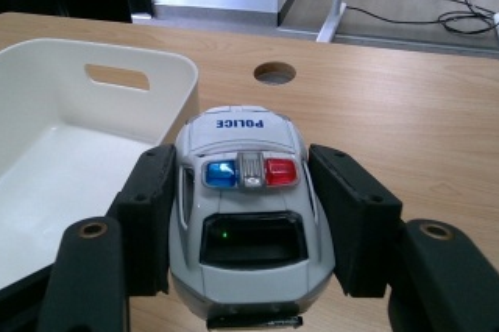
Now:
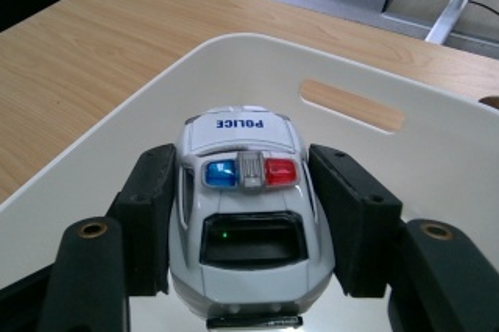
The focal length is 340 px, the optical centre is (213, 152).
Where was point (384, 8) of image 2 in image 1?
[278, 23]
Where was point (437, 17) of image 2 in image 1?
[322, 24]
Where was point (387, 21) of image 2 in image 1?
[283, 33]
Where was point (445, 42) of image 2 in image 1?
[333, 42]
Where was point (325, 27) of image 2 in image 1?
[156, 35]
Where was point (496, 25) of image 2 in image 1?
[370, 23]
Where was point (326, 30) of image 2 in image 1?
[157, 37]
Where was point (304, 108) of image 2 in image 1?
[96, 88]
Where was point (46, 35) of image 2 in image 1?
out of view
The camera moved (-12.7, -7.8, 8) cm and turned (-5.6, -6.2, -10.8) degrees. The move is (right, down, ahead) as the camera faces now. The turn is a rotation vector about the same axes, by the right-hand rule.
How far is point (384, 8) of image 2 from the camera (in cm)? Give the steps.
Same point in image 1: (278, 23)
Lens distortion: small
Corrected for the turn = (278, 23) rotated by (5.6, 6.2, 10.8) degrees = (349, -2)
Shift in x = 349 − 384 = -35 px
Pixels from centre = 349 − 213 = 136 px
Depth = (focal length × move right − pixels from centre × move ahead) ÷ shift = (340 × (-12.7) − 136 × 8) ÷ (-35) = (-4318 − 1088) ÷ (-35) = -5406 ÷ (-35) = 154.5 cm
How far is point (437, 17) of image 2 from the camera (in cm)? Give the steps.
Same point in image 1: (322, 24)
Lens distortion: small
Corrected for the turn = (322, 24) rotated by (5.6, 6.2, 10.8) degrees = (397, 6)
Shift in x = 397 − 437 = -40 px
Pixels from centre = 397 − 213 = 184 px
Depth = (focal length × move right − pixels from centre × move ahead) ÷ shift = (340 × (-12.7) − 184 × 8) ÷ (-40) = (-4318 − 1472) ÷ (-40) = -5790 ÷ (-40) = 144.8 cm
